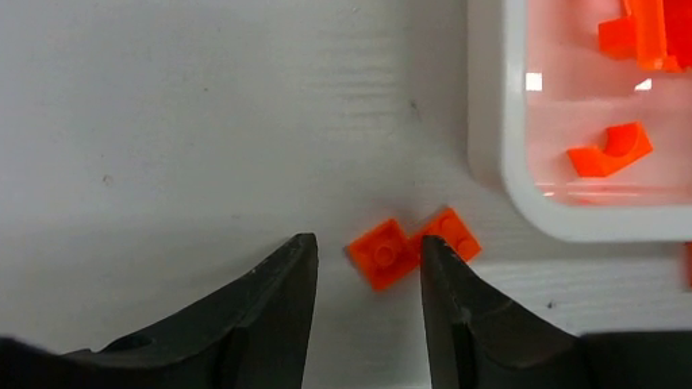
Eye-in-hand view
Prompt: Can the hand, opened 3 cm, get around the small orange brick @ (383, 254)?
Response: Yes

Prompt: Tell me the distance from the viewpoint to the small orange brick @ (383, 254).
Response: 15 cm from the camera.

